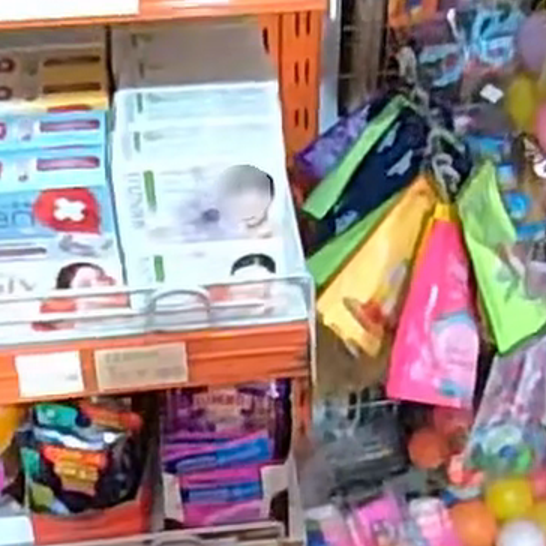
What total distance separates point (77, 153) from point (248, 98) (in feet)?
0.339

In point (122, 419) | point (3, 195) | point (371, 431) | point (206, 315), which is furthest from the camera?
point (371, 431)

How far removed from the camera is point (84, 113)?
597 mm

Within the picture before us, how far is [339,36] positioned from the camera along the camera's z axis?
0.949 meters

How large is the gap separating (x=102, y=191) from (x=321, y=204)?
341mm

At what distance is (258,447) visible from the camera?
30.82 inches

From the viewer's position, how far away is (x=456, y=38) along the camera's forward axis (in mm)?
888

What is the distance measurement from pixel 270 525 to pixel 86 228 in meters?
0.327

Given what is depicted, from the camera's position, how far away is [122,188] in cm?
56.4

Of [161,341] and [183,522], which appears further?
[183,522]

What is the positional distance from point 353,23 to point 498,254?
0.303 meters

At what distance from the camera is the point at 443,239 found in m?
0.772

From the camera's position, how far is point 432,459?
1.299 metres

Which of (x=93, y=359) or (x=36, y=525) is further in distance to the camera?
(x=36, y=525)

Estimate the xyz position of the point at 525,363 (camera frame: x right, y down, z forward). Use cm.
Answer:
(22.1, 7.9, 91.1)

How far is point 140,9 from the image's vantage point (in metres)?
0.479

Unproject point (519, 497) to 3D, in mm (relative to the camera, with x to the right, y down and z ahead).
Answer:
(303, 275, 1284)

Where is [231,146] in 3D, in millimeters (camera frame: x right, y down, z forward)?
(-22, -69, 568)

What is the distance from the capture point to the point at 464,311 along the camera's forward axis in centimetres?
79.7

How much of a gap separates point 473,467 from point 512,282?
22.8cm

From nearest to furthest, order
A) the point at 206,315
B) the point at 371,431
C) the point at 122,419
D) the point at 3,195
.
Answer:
the point at 3,195 < the point at 206,315 < the point at 122,419 < the point at 371,431

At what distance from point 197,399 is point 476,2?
16.20 inches

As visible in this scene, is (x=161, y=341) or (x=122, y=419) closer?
(x=161, y=341)
